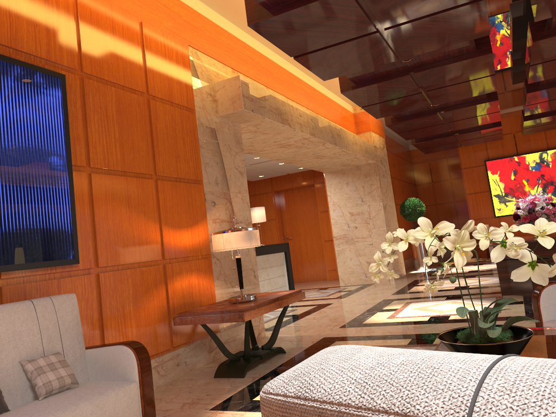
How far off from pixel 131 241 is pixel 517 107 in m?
13.0

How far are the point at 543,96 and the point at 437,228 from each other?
8.95m

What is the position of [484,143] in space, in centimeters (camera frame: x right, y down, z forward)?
(626, -140, 1459)

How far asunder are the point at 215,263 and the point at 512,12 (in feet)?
19.5

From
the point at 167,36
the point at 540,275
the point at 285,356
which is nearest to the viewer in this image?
the point at 540,275

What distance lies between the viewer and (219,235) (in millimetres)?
4370

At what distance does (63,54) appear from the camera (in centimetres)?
380

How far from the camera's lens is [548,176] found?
13744mm

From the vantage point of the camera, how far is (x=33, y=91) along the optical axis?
343cm

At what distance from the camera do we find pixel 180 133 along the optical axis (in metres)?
5.03

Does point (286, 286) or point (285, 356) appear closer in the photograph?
point (285, 356)

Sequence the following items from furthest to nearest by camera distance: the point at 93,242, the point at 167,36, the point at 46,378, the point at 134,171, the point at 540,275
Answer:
the point at 167,36
the point at 134,171
the point at 93,242
the point at 46,378
the point at 540,275

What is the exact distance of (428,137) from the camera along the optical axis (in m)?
12.4

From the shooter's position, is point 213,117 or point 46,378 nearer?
point 46,378

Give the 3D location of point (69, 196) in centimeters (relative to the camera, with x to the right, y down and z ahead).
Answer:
(-154, 5, 356)

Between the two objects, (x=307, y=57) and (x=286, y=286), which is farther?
(x=286, y=286)

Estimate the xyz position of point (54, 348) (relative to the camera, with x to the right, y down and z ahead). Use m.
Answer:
(-1.37, 0.98, 2.94)

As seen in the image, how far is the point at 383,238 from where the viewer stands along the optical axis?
1107 centimetres

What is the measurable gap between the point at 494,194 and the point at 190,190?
11883 mm

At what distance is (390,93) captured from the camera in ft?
25.3

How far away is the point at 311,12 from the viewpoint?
15.4 ft

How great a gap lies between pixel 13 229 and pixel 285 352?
9.36 feet

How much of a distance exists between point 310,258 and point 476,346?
39.5 ft
